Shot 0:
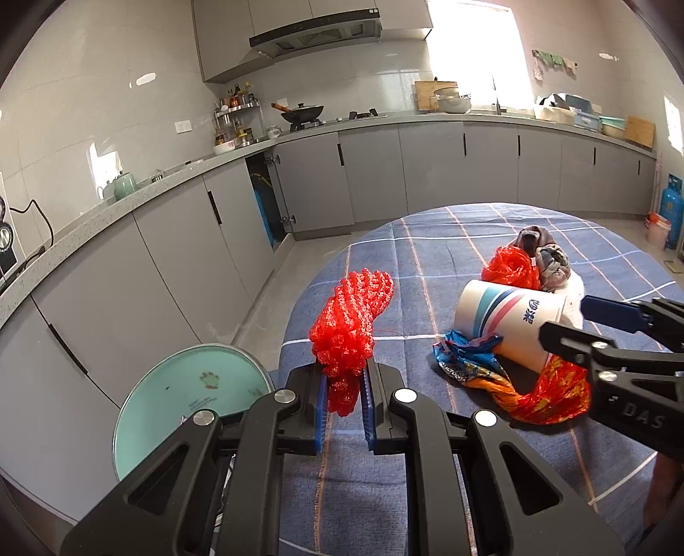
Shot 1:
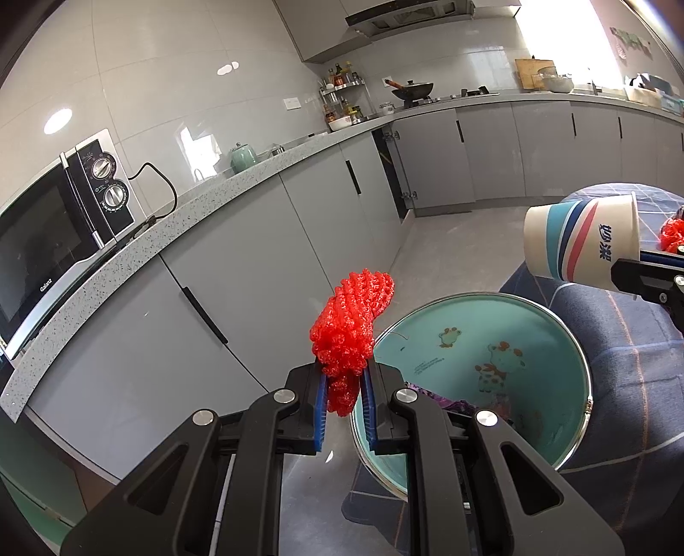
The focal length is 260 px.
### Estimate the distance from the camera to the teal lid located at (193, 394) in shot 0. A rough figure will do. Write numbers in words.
thirty centimetres

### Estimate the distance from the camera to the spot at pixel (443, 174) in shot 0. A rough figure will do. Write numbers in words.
one hundred fifty-five centimetres

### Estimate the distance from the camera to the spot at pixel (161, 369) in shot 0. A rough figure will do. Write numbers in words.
twenty-six centimetres

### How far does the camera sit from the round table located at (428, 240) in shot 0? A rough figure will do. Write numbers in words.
thirty-seven centimetres

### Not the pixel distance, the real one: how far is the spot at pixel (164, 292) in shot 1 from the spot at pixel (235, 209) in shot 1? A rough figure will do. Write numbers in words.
twenty-four centimetres

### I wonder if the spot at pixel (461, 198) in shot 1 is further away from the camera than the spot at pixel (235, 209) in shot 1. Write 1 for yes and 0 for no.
1

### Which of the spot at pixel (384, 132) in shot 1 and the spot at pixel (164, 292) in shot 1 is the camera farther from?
the spot at pixel (384, 132) in shot 1

